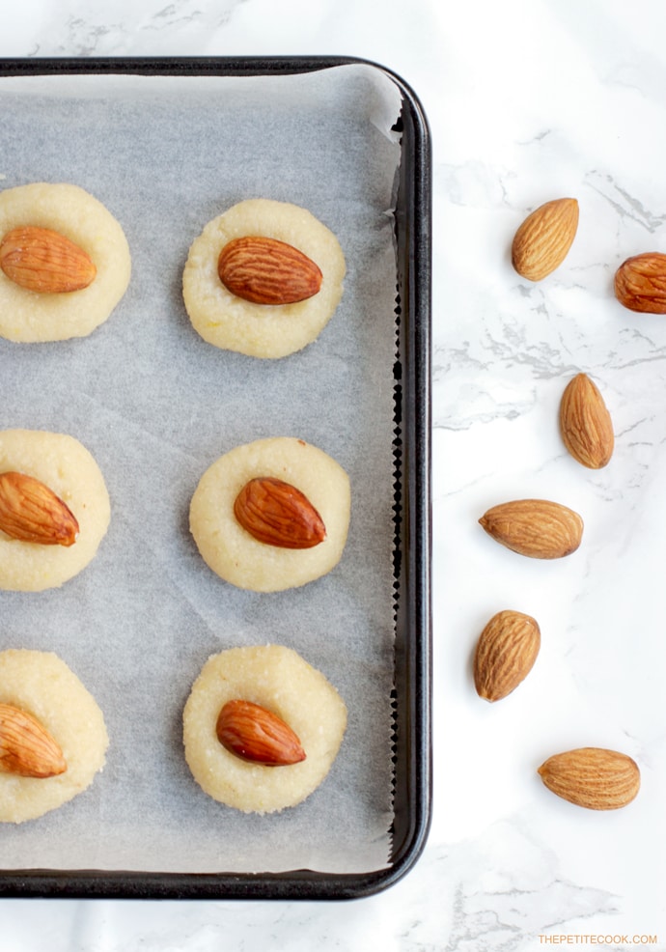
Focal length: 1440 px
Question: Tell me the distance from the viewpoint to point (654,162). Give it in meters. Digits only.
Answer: 0.352

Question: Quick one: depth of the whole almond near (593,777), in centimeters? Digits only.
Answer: 33.8

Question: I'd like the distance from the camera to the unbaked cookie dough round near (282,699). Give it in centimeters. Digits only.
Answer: 32.5

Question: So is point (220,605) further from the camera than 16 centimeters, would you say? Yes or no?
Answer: yes

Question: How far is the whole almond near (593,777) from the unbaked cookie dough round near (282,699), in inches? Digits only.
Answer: 3.0

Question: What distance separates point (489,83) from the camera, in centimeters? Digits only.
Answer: 35.2

